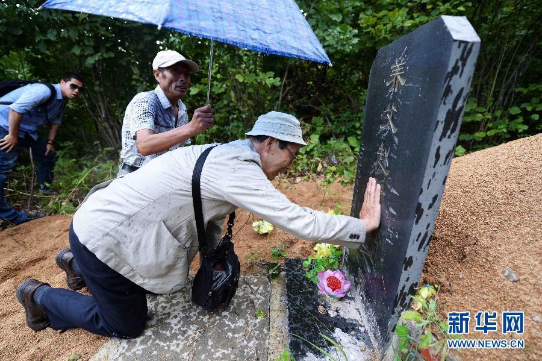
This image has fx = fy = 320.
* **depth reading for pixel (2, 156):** 8.0 feet
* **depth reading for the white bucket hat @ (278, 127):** 4.1 feet
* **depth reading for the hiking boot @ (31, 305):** 4.8 feet
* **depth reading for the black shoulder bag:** 4.6 feet
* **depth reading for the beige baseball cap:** 5.7 feet
